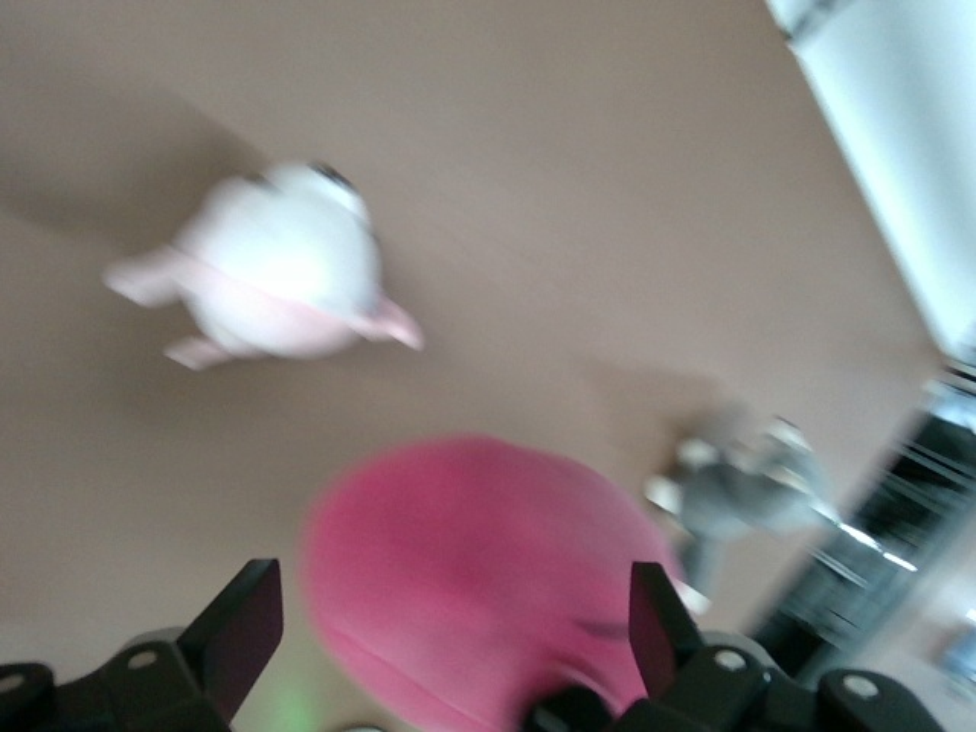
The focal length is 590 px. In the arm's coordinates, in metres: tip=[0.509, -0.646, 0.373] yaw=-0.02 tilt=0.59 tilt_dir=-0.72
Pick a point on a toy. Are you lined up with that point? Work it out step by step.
Toy: at (473, 580)
Spot straight below the gripper: (299, 335)
Error right in the picture ≈ 0.013 m
Error up in the picture ≈ -0.017 m
Picture right, in the arm's axes = (cos(yaw), sin(yaw)) = (cos(-0.02), sin(-0.02)) = (1.000, -0.020)
Picture up, in the arm's axes = (-sin(yaw), cos(yaw)) = (0.020, 1.000)
Move = error right · picture right + error up · picture up = 0.013 · (1.000, -0.020) + (-0.017) · (0.020, 1.000) = (0.013, -0.017) m
Goal = tip + move = (0.509, -0.646) + (0.013, -0.017) = (0.522, -0.663) m
Distance to move = √(0.013² + (-0.017)²) = 0.021 m
Lined up (within 0.02 m)? 0.021 ≥ 0.02, so no
